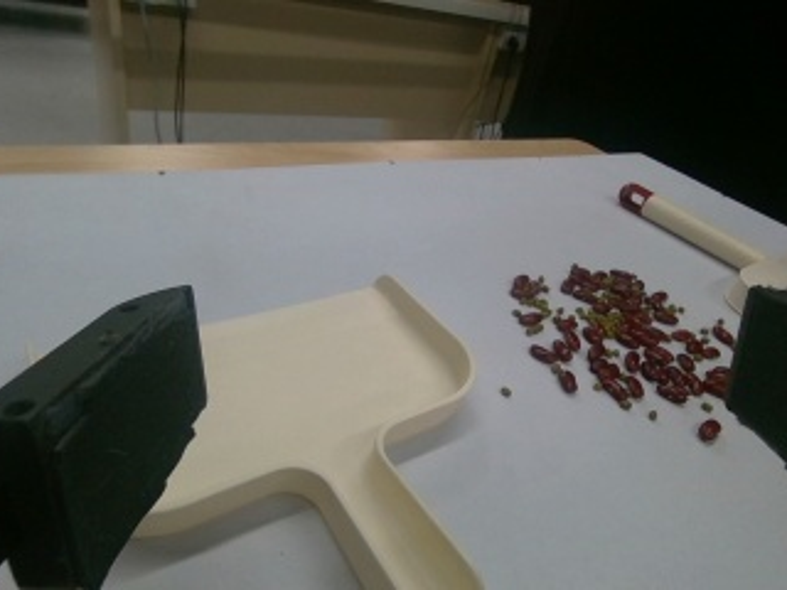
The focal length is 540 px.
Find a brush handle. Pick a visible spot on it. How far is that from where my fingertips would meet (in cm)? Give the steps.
Where the fingertips would meet: pixel (455, 304), depth ≈ 11.2 cm
Brush handle: pixel (638, 200), depth ≈ 52.2 cm
Forward = object depth - fingertip depth = 52.2 - 11.2 = 41.0 cm
Right of the fingertips ≈ 21.5 cm
Down from the fingertips ≈ -9.5 cm
Total distance = √(forward² + right² + down²) = √(41.0² + 21.5² + (-9.5)²) = 47.3 cm
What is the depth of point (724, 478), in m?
0.250
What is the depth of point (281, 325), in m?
0.271
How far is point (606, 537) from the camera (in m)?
0.210
